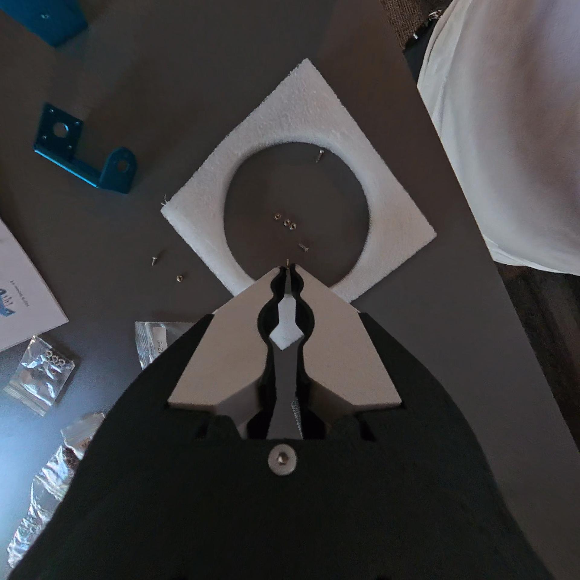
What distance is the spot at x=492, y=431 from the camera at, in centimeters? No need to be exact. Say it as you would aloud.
Seventeen centimetres
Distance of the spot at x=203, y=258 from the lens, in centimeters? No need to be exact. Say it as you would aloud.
Fifteen centimetres
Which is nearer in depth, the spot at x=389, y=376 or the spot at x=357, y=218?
The spot at x=389, y=376
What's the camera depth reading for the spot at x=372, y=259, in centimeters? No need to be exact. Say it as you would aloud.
Fourteen centimetres
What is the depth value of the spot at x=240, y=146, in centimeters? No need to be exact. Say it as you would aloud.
Fourteen centimetres
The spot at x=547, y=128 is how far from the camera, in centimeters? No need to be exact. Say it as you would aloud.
Sixteen centimetres
